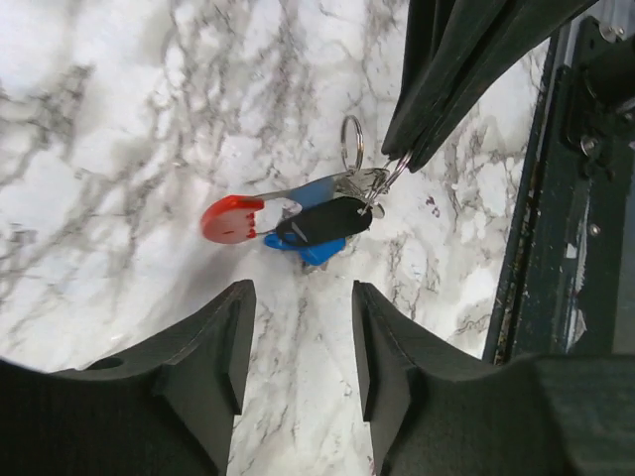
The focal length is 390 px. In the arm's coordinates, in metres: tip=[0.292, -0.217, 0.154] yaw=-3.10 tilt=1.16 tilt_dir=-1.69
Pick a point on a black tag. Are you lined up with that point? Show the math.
Black tag: pixel (335, 218)
Spot straight below the gripper: (246, 316)
Offset right in the image ≈ 0.018 m
Offset up in the image ≈ 0.034 m
Image right, in the arm's axes = (cos(yaw), sin(yaw)) = (cos(-3.10), sin(-3.10)) = (-0.999, -0.042)
Image up, in the arm's axes = (-sin(yaw), cos(yaw)) = (0.042, -0.999)
Move = offset right × image right + offset up × image up = 0.018 × (-0.999, -0.042) + 0.034 × (0.042, -0.999) = (-0.017, -0.035) m
Goal = tip + move = (0.292, -0.217) + (-0.017, -0.035) = (0.275, -0.252) m
Distance to move = √((-0.017)² + (-0.035)²) = 0.039 m
Lined up (within 0.02 m)? 0.039 ≥ 0.02, so no
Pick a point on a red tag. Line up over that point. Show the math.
Red tag: pixel (228, 223)
Spot straight below the gripper: (246, 316)
Offset right in the image ≈ -0.024 m
Offset up in the image ≈ 0.038 m
Image right, in the arm's axes = (cos(yaw), sin(yaw)) = (cos(-3.10), sin(-3.10)) = (-0.999, -0.042)
Image up, in the arm's axes = (-sin(yaw), cos(yaw)) = (0.042, -0.999)
Move = offset right × image right + offset up × image up = -0.024 × (-0.999, -0.042) + 0.038 × (0.042, -0.999) = (0.026, -0.037) m
Goal = tip + move = (0.292, -0.217) + (0.026, -0.037) = (0.318, -0.254) m
Distance to move = √(0.026² + (-0.037)²) = 0.045 m
Already lined up (within 0.02 m)? 0.045 ≥ 0.02, so no
